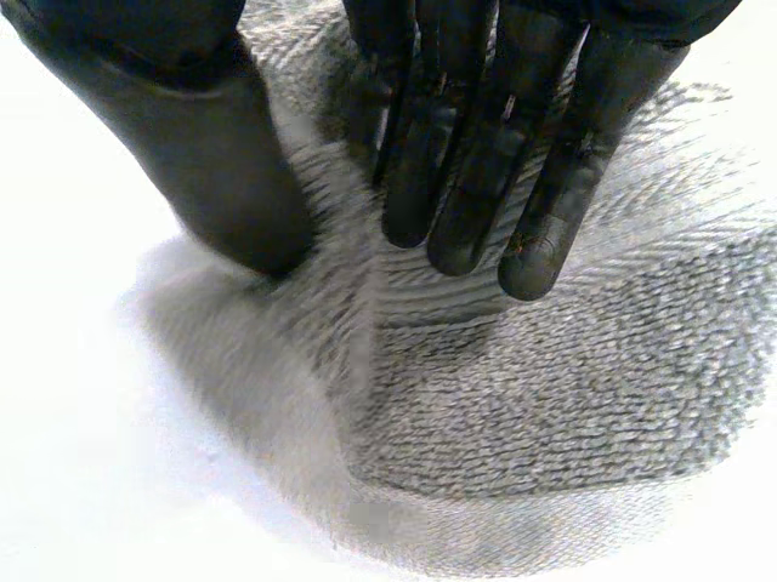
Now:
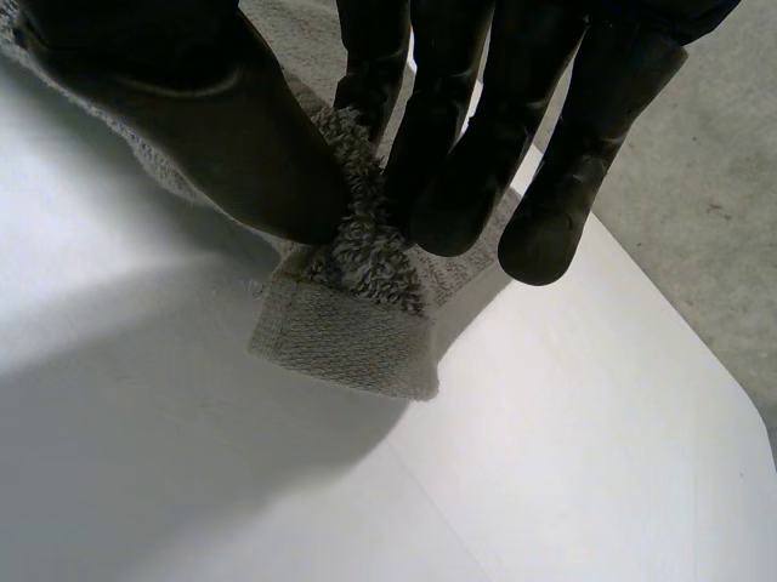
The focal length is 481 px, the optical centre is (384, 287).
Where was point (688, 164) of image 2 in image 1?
out of view
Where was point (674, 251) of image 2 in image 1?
out of view
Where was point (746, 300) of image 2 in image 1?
out of view
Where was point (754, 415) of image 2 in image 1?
out of view
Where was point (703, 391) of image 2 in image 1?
out of view
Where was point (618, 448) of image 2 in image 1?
out of view
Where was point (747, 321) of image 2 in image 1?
out of view
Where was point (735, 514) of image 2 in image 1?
out of view
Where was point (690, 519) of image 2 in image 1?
out of view
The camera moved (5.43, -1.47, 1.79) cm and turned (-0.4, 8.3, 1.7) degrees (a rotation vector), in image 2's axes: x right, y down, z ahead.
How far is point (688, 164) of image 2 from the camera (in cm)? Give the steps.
Match in image 1: out of view, so can't triangulate
Depth ≈ 56.1 cm
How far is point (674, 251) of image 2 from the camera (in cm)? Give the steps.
Match in image 1: out of view, so can't triangulate
Depth ≈ 59.5 cm
